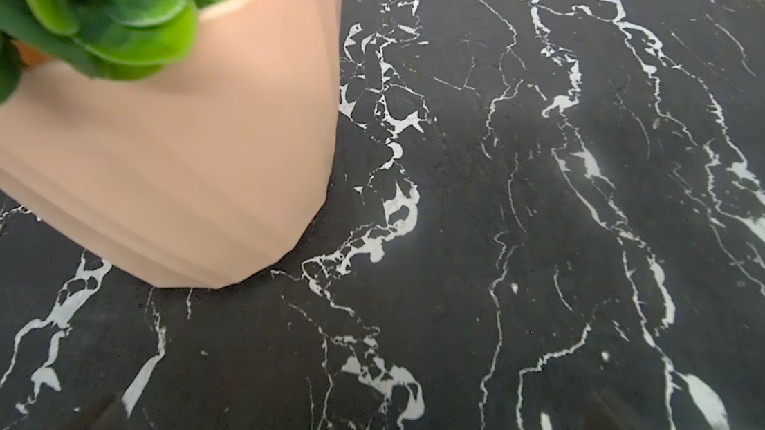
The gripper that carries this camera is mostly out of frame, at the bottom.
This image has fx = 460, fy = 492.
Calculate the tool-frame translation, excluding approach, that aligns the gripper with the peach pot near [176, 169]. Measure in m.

0.047 m to the left, 0.031 m up

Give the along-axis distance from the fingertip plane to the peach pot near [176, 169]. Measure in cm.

4.2 cm

